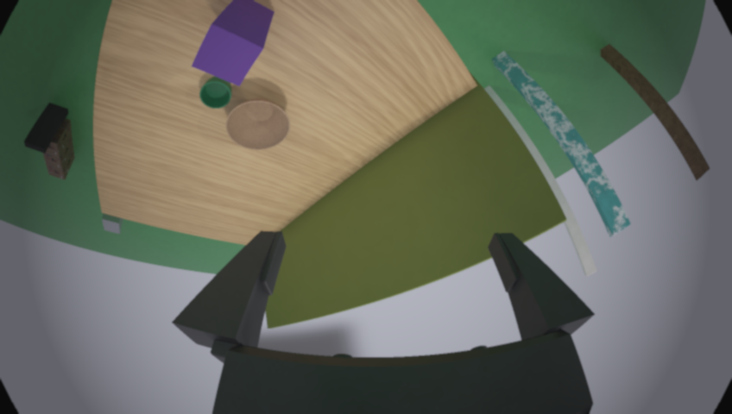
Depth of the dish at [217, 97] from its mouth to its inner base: 2.6cm
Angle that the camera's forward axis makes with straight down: 62°
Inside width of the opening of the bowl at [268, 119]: 13.3cm
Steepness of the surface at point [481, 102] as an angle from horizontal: 90°
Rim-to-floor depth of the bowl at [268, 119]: 5.5cm
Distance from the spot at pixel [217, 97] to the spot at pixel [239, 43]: 27.1cm
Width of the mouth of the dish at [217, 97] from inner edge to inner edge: 6.2cm
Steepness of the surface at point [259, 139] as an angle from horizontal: 57°
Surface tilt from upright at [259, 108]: 90°
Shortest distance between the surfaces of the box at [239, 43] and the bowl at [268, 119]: 10.5cm
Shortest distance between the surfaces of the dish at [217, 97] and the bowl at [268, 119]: 2.0cm
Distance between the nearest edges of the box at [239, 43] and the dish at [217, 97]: 10.0cm
